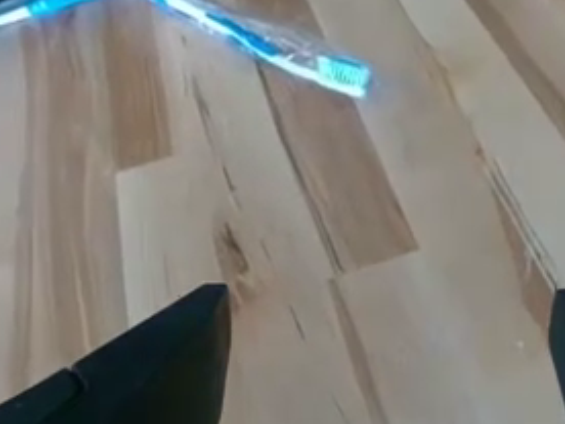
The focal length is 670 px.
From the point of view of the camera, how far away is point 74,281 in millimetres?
316

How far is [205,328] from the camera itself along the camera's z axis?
0.091 meters

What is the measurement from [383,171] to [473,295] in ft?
0.262

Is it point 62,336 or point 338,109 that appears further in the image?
point 338,109

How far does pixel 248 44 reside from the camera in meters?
0.397

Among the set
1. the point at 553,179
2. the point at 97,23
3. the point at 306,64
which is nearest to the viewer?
the point at 553,179

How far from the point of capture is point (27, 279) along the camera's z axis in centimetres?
32.3

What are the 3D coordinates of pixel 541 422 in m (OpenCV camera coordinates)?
(0.095, 0.077, 0.235)

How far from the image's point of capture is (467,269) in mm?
280

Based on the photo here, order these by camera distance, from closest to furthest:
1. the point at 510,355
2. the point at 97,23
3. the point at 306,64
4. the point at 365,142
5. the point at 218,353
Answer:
the point at 218,353
the point at 510,355
the point at 365,142
the point at 306,64
the point at 97,23

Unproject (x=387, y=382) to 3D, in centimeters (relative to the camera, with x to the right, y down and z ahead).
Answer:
(4.1, 6.6, 25.6)

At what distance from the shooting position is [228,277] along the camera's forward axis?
0.300 m

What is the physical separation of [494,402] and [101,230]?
200mm

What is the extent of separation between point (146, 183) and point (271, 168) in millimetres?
65

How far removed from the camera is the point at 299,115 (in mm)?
354

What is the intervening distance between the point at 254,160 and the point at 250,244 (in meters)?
0.052

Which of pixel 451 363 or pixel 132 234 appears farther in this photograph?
pixel 132 234

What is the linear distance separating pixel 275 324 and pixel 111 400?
215 millimetres

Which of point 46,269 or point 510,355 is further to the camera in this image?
point 46,269

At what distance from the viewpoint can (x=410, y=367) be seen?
0.258 meters

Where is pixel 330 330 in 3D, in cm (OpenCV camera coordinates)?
(2.0, 4.9, 27.5)

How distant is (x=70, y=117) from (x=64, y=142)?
0.063 feet

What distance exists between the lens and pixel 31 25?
457mm
